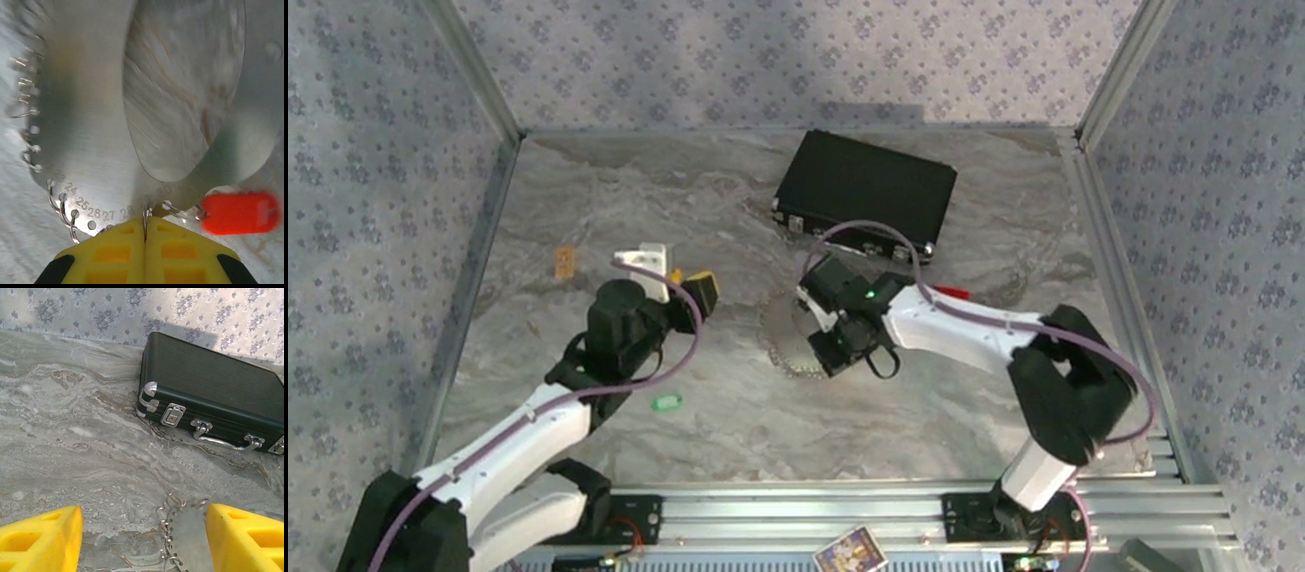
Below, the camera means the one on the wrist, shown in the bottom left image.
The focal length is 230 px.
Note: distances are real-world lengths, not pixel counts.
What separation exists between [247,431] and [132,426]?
18.1 centimetres

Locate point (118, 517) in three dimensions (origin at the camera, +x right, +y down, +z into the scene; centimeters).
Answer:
(-2.7, 9.8, 25.9)

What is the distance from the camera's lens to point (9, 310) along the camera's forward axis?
434 millimetres

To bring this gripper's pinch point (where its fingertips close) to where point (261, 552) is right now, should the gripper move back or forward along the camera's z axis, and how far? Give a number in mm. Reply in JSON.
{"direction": "back", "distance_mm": 35}

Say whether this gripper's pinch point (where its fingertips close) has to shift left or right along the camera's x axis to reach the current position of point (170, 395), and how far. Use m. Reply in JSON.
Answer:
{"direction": "right", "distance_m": 0.040}

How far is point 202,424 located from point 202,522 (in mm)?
143

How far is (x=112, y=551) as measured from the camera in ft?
0.77

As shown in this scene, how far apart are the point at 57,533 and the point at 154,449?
0.906 ft

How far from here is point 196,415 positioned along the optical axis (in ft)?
1.15

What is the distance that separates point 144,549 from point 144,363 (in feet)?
0.99

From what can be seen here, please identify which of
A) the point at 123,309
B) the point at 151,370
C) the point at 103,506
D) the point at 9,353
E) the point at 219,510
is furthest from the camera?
the point at 123,309

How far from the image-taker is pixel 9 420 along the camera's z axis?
0.30 meters

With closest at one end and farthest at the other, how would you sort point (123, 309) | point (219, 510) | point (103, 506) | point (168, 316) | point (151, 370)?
point (219, 510)
point (103, 506)
point (151, 370)
point (123, 309)
point (168, 316)

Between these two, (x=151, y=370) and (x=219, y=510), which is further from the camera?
(x=151, y=370)

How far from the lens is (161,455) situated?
1.109 ft

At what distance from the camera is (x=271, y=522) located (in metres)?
0.07

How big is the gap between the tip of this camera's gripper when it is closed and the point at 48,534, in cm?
3.8

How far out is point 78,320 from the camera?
486 millimetres

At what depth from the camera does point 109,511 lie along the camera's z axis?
10.24 inches

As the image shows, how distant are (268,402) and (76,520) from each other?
15.99 inches

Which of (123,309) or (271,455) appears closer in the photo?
(271,455)

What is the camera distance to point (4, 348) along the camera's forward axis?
39.1 centimetres

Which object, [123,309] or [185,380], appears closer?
[185,380]

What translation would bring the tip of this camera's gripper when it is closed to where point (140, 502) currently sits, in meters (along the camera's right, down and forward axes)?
(-0.002, 0.052, 0.186)

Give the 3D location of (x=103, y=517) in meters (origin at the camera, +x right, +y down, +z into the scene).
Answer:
(-0.042, 0.096, 0.254)

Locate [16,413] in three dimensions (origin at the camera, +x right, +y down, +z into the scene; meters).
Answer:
(-0.170, -0.023, 0.310)

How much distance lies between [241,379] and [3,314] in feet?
1.52
